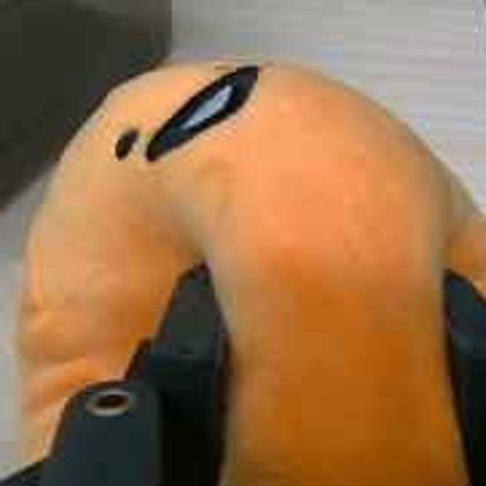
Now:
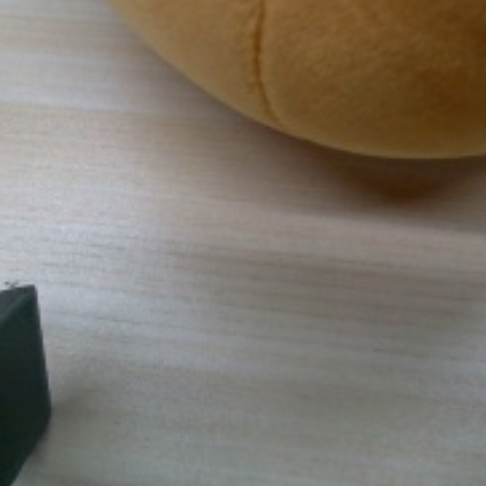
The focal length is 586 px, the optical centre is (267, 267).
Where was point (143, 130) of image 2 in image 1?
hidden
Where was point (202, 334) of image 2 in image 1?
out of view
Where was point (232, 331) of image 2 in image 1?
out of view
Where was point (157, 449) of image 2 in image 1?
out of view
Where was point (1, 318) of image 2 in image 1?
on the gripper
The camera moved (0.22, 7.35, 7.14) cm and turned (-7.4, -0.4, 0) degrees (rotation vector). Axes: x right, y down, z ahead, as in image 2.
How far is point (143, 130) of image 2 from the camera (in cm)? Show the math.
Match in image 1: hidden, so can't triangulate
Depth ≈ 12.9 cm
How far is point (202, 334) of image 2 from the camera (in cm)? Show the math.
Match in image 1: out of view, so can't triangulate
Depth ≈ 10.7 cm
